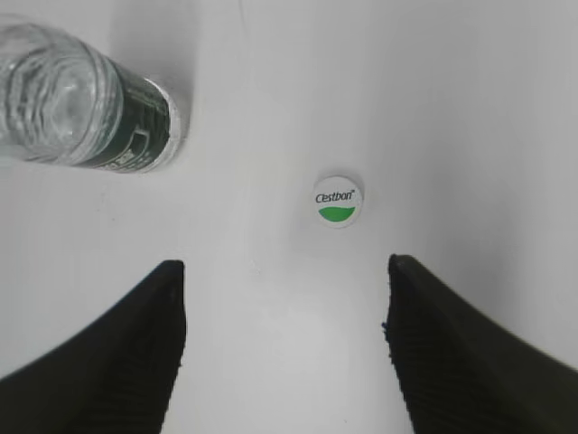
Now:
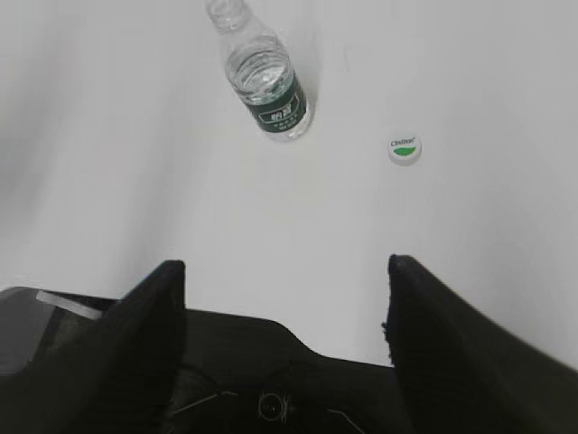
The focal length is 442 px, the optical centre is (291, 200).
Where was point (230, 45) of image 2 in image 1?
out of view
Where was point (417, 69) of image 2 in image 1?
[366, 44]
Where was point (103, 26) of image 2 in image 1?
out of view
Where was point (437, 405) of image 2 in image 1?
on the gripper
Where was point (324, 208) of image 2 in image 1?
[211, 292]
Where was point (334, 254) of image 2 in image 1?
[227, 369]
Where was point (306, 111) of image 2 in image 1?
[172, 130]
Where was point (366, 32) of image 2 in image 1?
out of view
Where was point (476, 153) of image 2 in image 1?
[448, 215]
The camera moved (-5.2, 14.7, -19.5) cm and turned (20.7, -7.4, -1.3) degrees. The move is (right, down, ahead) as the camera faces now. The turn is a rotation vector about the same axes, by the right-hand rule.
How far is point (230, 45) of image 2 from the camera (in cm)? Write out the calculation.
Same point in image 1: out of view, so can't triangulate
Estimated depth ≈ 36.6 cm
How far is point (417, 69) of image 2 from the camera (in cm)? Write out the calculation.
Same point in image 1: (366, 44)
Lens distortion: small
Corrected for the turn = (366, 44) rotated by (-20.7, 7.4, 1.3) degrees = (422, 210)
Shift in y = 210 - 69 = 141 px
Pixels from centre = 210 - 200 = 10 px
Depth = (focal length · move down - pixels from centre · move ahead) / shift = (442 · 14.7 - 10 · (-19.5)) / 141 = (6497.4 - (-195)) / 141 = 6692.4 / 141 = 47.5 cm
